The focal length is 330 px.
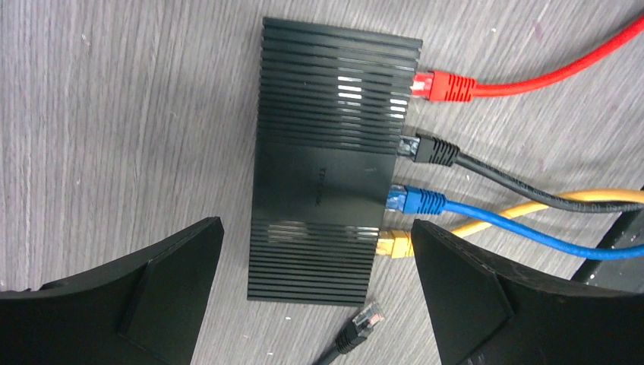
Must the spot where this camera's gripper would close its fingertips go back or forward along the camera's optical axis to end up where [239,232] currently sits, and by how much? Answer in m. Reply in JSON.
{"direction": "forward", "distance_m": 0.042}

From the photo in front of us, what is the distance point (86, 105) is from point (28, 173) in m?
0.052

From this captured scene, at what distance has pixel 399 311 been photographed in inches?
8.76

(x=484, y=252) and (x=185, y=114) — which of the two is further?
(x=185, y=114)

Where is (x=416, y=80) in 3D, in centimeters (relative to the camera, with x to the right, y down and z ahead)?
(4.3, -4.6, 14.7)

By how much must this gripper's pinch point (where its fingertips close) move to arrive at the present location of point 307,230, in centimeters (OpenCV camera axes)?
(-0.4, 0.5, 1.4)

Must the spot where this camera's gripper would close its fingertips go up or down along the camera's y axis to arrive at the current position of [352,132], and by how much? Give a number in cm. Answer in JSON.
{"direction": "up", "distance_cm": 4.1}

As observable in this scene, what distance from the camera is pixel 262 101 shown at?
0.138m

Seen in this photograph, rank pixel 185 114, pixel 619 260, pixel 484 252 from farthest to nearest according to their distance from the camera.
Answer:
pixel 619 260
pixel 185 114
pixel 484 252

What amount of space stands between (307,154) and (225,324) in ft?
0.457

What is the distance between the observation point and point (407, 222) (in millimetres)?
196

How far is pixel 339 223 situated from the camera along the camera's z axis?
0.163 m

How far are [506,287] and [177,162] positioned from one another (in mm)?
158

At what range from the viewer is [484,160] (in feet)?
0.605

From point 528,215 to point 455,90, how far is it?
10.2cm

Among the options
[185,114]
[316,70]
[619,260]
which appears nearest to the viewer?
[316,70]

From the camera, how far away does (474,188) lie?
0.625 ft

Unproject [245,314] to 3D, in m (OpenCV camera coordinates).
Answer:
(-0.050, 0.086, 0.215)

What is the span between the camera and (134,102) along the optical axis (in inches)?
6.31

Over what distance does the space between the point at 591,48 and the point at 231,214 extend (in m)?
0.208

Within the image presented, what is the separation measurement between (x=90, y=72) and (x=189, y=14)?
0.055 meters

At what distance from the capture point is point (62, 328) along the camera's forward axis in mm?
58

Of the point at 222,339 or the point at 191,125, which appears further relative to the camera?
the point at 222,339

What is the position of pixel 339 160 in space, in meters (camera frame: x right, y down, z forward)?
(0.008, -0.011, 0.151)

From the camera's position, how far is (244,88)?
0.161 metres

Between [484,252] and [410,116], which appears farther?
[410,116]

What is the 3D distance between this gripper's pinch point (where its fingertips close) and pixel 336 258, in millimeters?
31
